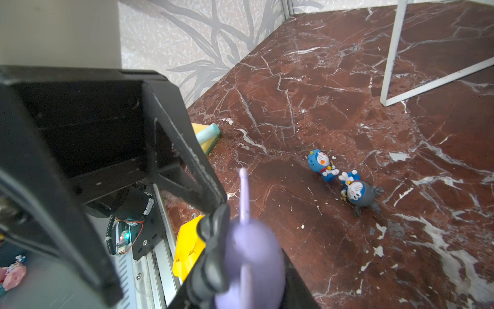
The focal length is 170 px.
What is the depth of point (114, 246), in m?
0.378
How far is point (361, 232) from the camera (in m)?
0.211
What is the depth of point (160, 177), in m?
0.120
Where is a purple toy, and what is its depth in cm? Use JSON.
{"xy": [254, 264], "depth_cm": 5.8}
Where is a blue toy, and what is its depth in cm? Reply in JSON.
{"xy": [321, 165], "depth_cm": 25.4}
